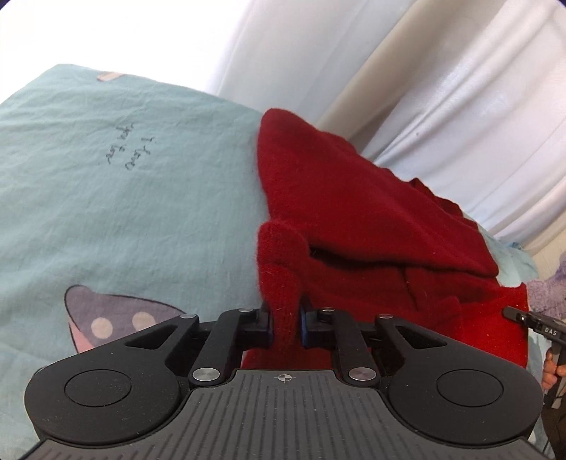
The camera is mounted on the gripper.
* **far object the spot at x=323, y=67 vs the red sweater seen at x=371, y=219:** The spot at x=323, y=67.
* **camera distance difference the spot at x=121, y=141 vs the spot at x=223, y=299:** 47 millimetres.
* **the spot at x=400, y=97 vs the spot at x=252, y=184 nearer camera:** The spot at x=252, y=184.
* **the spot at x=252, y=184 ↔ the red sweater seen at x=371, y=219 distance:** 127 millimetres.
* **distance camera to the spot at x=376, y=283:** 237 millimetres.
